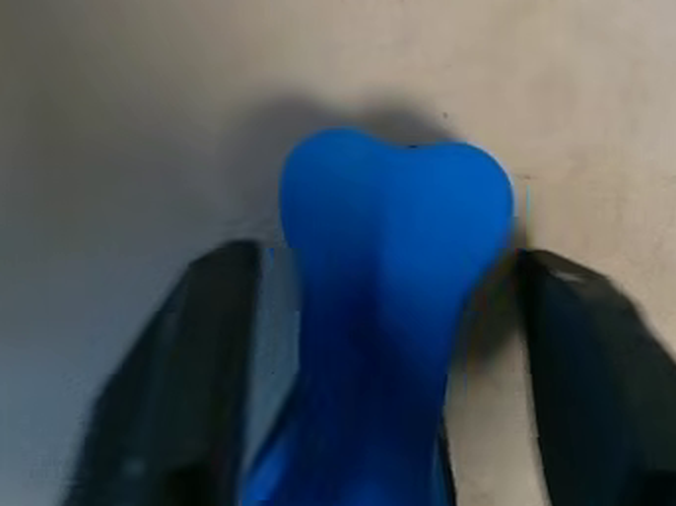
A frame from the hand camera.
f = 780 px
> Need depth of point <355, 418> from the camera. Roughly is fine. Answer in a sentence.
Point <355, 418> appears at a camera distance of 0.11 m.
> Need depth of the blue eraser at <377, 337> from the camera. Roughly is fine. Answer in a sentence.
The blue eraser at <377, 337> appears at a camera distance of 0.11 m.
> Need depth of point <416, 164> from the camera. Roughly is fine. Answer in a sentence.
Point <416, 164> appears at a camera distance of 0.10 m.
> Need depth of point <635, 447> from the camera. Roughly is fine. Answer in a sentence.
Point <635, 447> appears at a camera distance of 0.08 m.
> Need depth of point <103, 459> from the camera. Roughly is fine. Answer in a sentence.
Point <103, 459> appears at a camera distance of 0.07 m.
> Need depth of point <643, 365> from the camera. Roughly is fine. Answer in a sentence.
Point <643, 365> appears at a camera distance of 0.09 m.
